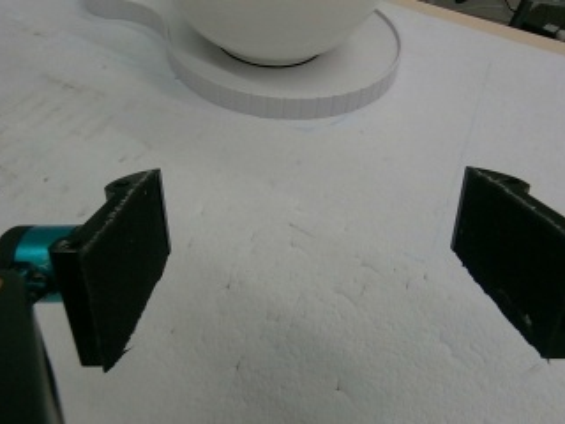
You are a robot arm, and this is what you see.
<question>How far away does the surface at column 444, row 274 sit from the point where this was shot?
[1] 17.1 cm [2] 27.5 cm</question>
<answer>[1]</answer>
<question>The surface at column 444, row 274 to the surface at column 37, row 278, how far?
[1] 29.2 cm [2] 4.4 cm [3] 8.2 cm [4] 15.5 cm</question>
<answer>[4]</answer>
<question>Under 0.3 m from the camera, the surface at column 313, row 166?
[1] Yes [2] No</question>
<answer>[1]</answer>
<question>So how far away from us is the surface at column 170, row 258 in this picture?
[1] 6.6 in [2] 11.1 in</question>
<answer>[1]</answer>
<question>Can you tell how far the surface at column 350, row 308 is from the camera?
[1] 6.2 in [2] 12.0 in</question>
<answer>[1]</answer>
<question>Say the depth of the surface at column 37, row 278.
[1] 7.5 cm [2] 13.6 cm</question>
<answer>[1]</answer>
